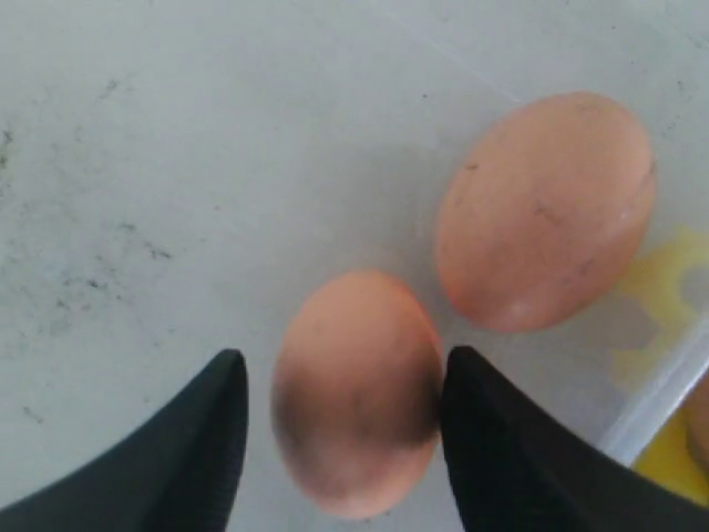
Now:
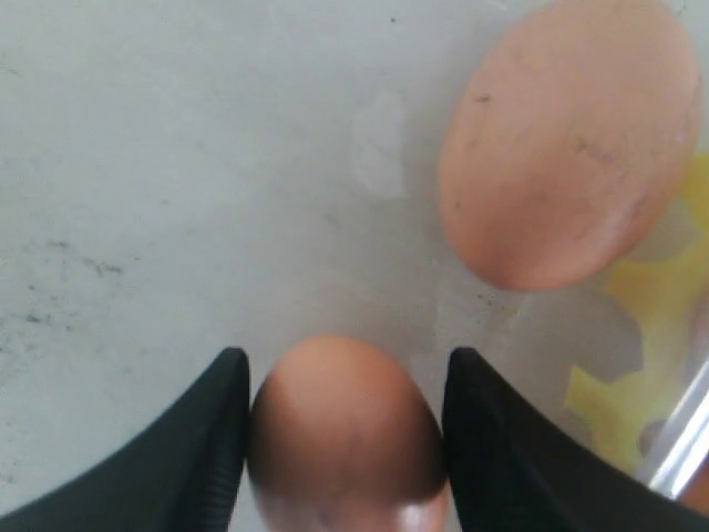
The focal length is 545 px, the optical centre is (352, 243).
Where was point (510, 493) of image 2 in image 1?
on the gripper
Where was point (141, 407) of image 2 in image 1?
[274, 483]
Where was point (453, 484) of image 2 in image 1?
on the gripper
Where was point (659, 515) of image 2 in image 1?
on the gripper
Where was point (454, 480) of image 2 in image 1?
on the gripper
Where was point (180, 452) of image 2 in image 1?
on the gripper
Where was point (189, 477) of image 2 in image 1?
on the gripper
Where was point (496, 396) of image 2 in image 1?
on the gripper
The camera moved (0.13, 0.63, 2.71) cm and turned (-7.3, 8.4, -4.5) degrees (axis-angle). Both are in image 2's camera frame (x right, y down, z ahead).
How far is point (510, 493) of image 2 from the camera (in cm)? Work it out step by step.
In image 1: it moves with the camera, so can't triangulate
Depth ~ 8.0 cm
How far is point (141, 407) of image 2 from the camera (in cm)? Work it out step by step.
In image 1: (274, 483)
Lens distortion: small
Corrected for the turn = (274, 483) rotated by (7.3, -8.4, 4.5) degrees = (180, 401)
Shift in x = 180 - 141 = 39 px
Pixels from centre = 180 - 352 = -172 px
Depth = (focal length * move right - pixels from centre * move ahead) / shift = (545 * 0.13 - (-172) * 2.71) / 39 = (70.85 - (-466.12)) / 39 = 536.97 / 39 = 13.8 cm
